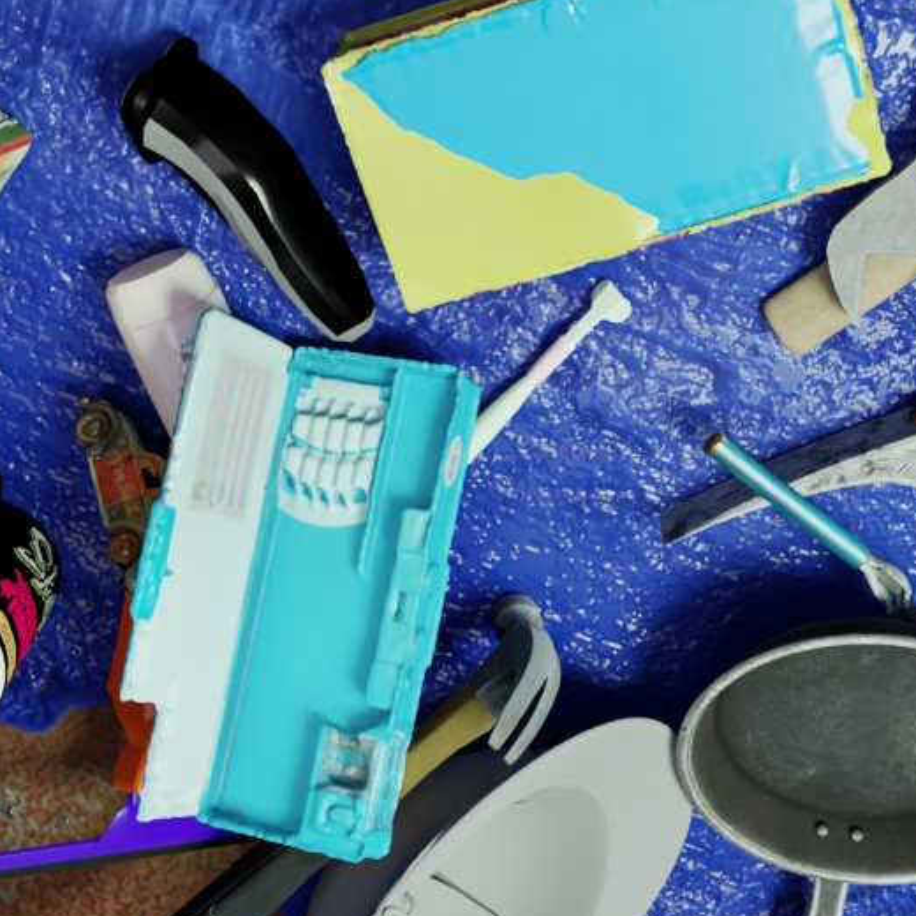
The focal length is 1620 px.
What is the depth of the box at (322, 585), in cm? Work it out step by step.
Endpoints: (346, 350), (234, 832)
Real span ≈ 21.9 cm
Apparent span = √((346 − 234)² + (832 − 350)²) = 495 px
Distance from the camera = focal length × real span / apparent span = 1620 × 21.9 / 495 = 71.7 cm
